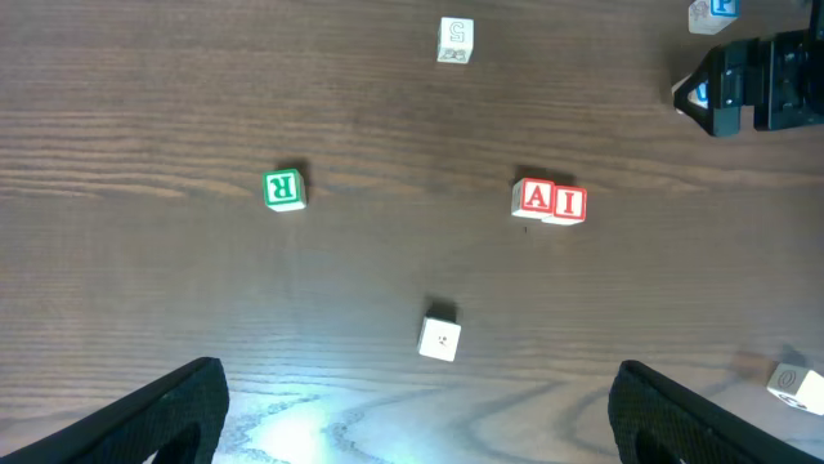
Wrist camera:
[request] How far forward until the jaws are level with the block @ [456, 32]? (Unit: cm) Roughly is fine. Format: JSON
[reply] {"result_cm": 36}
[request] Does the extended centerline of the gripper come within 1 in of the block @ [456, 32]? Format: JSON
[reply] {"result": false}
